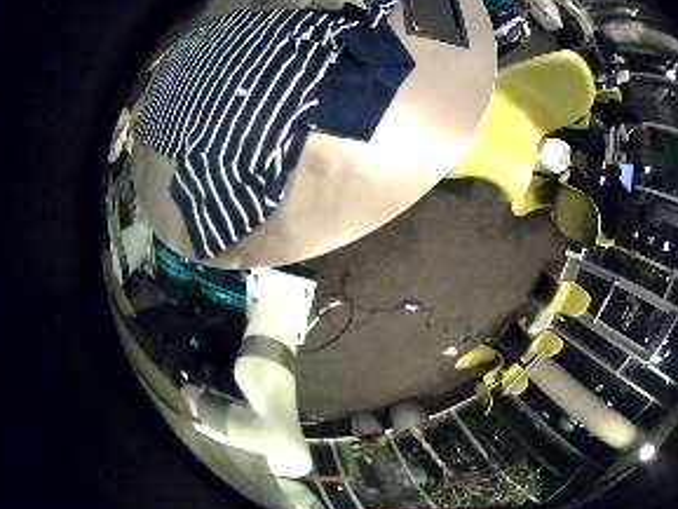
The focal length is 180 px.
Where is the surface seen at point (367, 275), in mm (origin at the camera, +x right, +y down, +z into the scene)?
(179, 141, 1182)

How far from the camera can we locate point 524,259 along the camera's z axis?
1170 millimetres

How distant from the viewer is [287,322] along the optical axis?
0.344 metres

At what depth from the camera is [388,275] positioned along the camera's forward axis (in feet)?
3.885

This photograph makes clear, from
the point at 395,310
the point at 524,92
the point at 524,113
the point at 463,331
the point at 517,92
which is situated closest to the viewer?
the point at 524,92

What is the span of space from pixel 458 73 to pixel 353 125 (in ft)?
0.728

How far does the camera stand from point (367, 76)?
16.8cm

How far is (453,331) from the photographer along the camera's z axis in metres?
1.510

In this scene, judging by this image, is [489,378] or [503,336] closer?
[489,378]

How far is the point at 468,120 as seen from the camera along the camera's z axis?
0.620ft

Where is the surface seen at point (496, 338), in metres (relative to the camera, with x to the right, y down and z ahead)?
(1.983, 1.327, 1.686)

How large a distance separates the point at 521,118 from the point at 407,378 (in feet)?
8.568

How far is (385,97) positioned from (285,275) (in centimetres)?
35.0

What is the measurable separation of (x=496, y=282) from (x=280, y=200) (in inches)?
75.62

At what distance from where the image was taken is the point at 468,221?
1.012 meters

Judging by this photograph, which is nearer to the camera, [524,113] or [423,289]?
[524,113]

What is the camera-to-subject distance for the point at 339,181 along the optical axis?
0.247m

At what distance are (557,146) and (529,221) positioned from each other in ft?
2.768

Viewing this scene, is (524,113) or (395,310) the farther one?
(395,310)

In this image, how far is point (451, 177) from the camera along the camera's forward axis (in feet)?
1.823

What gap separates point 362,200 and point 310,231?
3.54 inches

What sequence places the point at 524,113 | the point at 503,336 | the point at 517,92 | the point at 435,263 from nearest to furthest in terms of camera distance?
1. the point at 517,92
2. the point at 524,113
3. the point at 435,263
4. the point at 503,336

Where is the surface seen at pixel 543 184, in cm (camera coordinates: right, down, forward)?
(159.9, -54.2, 68.1)
